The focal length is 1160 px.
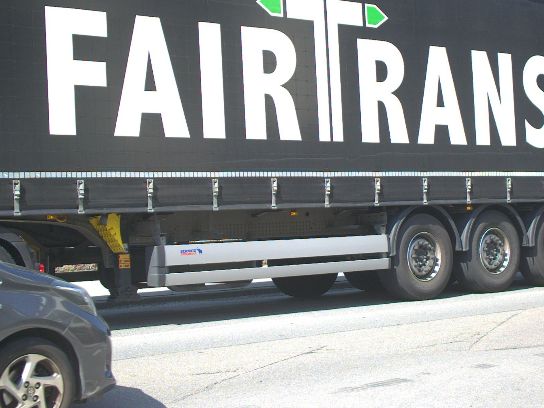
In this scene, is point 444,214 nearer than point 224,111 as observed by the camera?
No

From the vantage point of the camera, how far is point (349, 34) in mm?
13183

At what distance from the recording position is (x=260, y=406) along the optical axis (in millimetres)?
7639

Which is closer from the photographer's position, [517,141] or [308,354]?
[308,354]

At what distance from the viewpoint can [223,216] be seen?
12.7m

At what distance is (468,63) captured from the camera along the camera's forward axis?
14513 mm

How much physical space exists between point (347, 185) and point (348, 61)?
4.62 ft

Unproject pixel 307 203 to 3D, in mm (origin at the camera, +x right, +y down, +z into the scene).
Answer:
(392, -1, 12728)

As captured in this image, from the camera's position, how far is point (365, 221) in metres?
13.9

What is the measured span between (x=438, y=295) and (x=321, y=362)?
16.2 ft

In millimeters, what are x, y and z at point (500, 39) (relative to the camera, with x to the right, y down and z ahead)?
(2870, -2052, 14591)

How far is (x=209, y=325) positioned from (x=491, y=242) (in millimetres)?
4436

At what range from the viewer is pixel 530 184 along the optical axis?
49.5 feet

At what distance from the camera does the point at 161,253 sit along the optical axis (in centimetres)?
1334

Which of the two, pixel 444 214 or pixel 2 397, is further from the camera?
pixel 444 214

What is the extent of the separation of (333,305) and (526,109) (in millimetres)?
3743

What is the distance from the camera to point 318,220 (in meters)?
13.5

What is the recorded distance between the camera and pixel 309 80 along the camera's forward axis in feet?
42.6

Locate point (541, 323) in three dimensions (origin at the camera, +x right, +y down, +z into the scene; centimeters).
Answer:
(265, 117, 1147)

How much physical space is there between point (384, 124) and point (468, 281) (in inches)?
100

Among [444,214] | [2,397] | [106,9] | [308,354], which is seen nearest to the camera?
[2,397]

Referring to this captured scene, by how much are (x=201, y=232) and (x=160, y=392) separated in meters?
4.47

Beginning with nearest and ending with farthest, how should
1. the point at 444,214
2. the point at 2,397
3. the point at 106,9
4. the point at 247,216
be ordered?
the point at 2,397 < the point at 106,9 < the point at 247,216 < the point at 444,214
